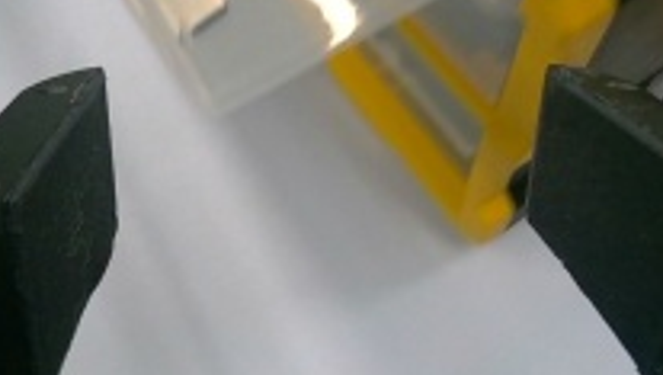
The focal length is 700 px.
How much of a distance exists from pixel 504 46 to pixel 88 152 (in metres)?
0.17

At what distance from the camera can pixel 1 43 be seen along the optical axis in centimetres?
43.8

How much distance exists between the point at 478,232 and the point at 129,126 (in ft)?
0.69

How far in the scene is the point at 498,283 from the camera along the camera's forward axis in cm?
36.4

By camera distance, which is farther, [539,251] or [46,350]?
[539,251]

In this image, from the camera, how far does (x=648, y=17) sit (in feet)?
0.65

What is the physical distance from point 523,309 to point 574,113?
10.97 inches

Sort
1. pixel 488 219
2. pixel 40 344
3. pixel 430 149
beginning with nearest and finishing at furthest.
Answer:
pixel 40 344
pixel 488 219
pixel 430 149

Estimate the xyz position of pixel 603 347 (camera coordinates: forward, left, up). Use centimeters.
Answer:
(35.0, -12.9, -7.5)

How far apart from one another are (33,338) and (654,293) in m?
0.07

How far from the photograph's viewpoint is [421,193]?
0.38 metres

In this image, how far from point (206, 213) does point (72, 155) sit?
0.31 meters

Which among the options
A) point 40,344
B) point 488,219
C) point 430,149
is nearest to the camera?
point 40,344

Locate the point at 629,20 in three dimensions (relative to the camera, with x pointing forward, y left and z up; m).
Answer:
(0.191, -0.080, 0.045)

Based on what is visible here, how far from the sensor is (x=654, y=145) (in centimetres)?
8.1

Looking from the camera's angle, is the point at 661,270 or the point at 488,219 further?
the point at 488,219

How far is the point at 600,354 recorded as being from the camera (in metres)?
0.35

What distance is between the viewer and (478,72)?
10.14 inches

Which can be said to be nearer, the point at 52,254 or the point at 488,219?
the point at 52,254

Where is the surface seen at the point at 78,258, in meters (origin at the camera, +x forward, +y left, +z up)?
(0.087, 0.032, -0.009)

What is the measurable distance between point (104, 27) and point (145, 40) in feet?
0.10

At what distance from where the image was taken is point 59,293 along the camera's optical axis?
81 millimetres

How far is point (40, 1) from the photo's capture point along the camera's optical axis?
44.9 cm
